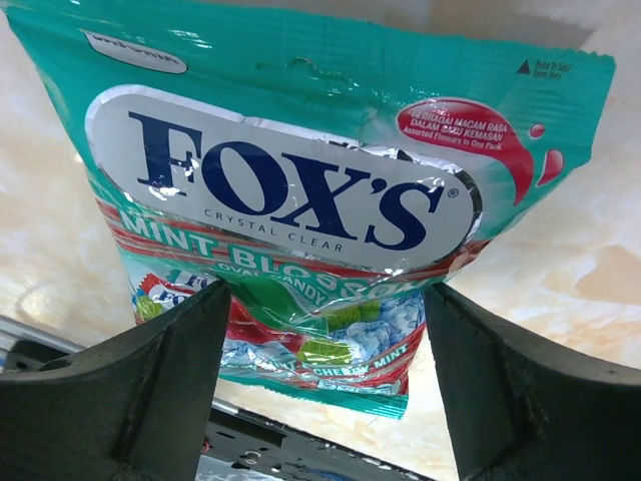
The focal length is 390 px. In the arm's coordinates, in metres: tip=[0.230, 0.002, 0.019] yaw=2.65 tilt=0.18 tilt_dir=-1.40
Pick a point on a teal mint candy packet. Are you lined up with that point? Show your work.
Teal mint candy packet: pixel (326, 164)
Going straight down, the gripper lands at: (328, 291)
Offset right in the picture ≈ 0.002 m
Offset up in the picture ≈ 0.066 m
Picture right, in the arm's axes = (cos(yaw), sin(yaw)) = (cos(2.65), sin(2.65)) = (-0.882, 0.472)
Picture up, in the arm's axes = (-sin(yaw), cos(yaw)) = (-0.472, -0.882)
Move = offset right · picture right + offset up · picture up = 0.002 · (-0.882, 0.472) + 0.066 · (-0.472, -0.882) = (-0.033, -0.057) m
New position = tip + move = (0.230, 0.002) + (-0.033, -0.057) = (0.197, -0.055) m
Distance to move = √((-0.033)² + (-0.057)²) = 0.066 m
Lined up (within 0.02 m)? 0.066 ≥ 0.02, so no
